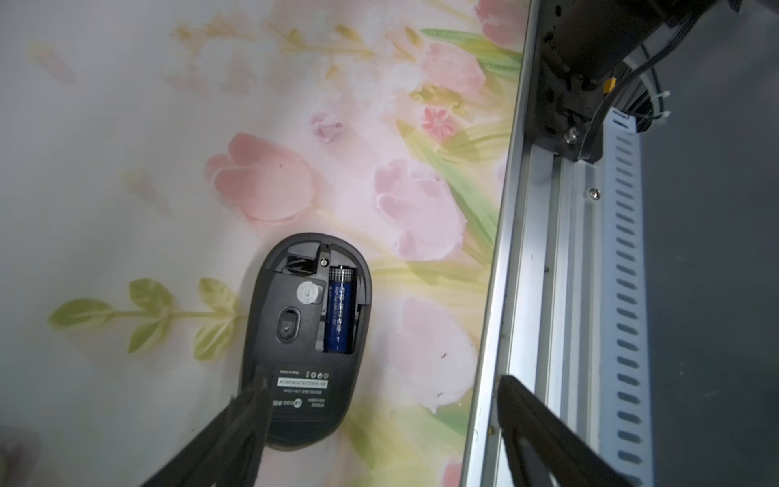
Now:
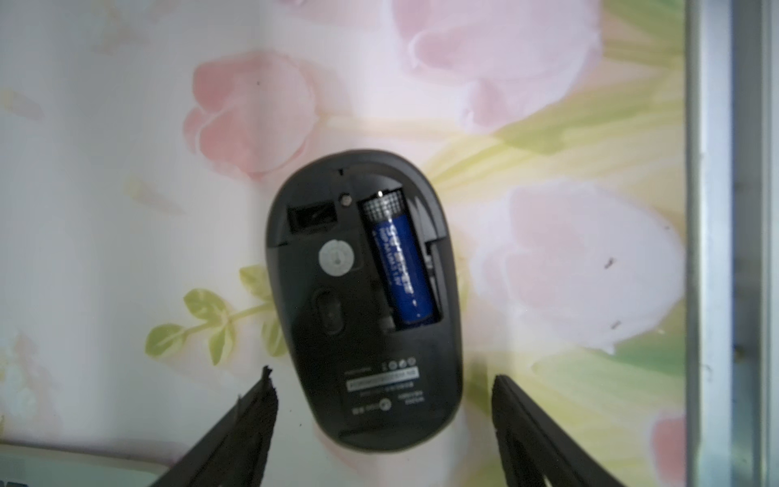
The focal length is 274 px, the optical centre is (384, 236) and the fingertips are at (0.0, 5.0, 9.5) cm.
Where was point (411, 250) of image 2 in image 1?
[348, 306]
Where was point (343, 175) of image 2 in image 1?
[327, 248]
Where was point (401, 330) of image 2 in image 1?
[326, 352]
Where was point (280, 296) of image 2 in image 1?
[260, 303]
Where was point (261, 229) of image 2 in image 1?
[245, 255]
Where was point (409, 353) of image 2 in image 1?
[326, 370]
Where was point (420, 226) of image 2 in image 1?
[359, 294]
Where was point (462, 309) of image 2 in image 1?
[363, 354]
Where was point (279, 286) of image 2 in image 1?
[263, 296]
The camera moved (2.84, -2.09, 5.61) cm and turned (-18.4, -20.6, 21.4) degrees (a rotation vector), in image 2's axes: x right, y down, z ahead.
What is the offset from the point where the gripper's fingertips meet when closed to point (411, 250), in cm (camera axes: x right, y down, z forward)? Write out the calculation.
In image 1: (348, 306)
Lens distortion: small
Corrected for the turn = (348, 306) rotated by (18.4, 20.6, -21.4) degrees = (458, 208)
Parallax in x = 458 - 411 = 47 px
Pixels from centre = 458 - 384 = 74 px
Depth = (focal length · move right - pixels from centre · move ahead) / parallax = (274 · 2.84 - 74 · 5.61) / 47 = (778.16 - 415.14) / 47 = 363.02 / 47 = 7.7 cm
Right of the camera = (x - centre x) · depth / focal length = (411 - 384) · 7.7 / 274 = 0.8 cm
Down from the camera = (y - centre y) · depth / focal length = (250 - 236) · 7.7 / 274 = 0.4 cm
Offset = (right, down, depth) - fingertips = (0.8, 0.4, 7.7) - (0.0, 5.0, 9.5) = (0.8, -4.6, -1.8) cm
Between the fingers? no
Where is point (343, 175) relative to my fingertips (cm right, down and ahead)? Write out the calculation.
In image 1: (327, 248)
Lens distortion: small
Corrected for the turn = (327, 248) rotated by (18.4, 20.6, -21.4) degrees = (417, 161)
Parallax in x = 417 - 343 = 74 px
Pixels from centre = 417 - 384 = 33 px
Depth = (focal length · move right - pixels from centre · move ahead) / parallax = (274 · 2.84 - 33 · 5.61) / 74 = (778.16 - 185.13) / 74 = 593.03 / 74 = 8.0 cm
Right of the camera = (x - centre x) · depth / focal length = (343 - 384) · 8.0 / 274 = -1.2 cm
Down from the camera = (y - centre y) · depth / focal length = (175 - 236) · 8.0 / 274 = -1.8 cm
Offset = (right, down, depth) - fingertips = (-1.2, -1.8, 8.0) - (0.0, 5.0, 9.5) = (-1.2, -6.8, -1.5) cm
Between the fingers? no
